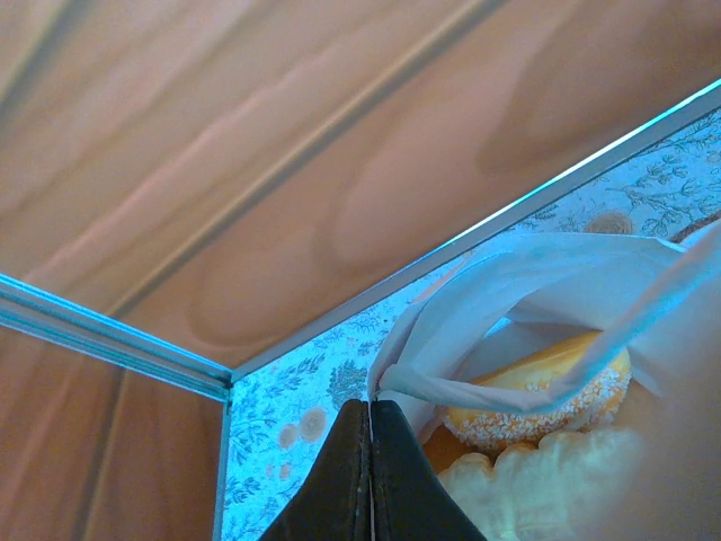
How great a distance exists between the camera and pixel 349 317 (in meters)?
0.55

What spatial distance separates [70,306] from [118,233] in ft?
0.47

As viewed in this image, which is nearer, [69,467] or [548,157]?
[548,157]

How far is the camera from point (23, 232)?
1.474ft

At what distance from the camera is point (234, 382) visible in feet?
2.16

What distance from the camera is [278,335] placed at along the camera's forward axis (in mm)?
628

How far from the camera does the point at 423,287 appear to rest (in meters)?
0.49

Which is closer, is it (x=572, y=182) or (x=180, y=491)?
(x=572, y=182)

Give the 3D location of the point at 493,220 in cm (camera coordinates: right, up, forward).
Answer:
(14.4, 5.3, 47.6)

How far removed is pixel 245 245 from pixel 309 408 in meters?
0.20

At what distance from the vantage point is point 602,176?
412 millimetres

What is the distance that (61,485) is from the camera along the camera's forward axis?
0.47 metres

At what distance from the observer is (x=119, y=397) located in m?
0.56

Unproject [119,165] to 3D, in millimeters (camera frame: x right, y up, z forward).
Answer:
(-226, 98, 409)

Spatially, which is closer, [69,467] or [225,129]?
[225,129]

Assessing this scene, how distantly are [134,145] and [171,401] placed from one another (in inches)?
14.80

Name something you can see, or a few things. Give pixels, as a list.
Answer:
- sugar-crusted round roll (541,423)

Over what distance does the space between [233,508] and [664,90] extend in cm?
62.9
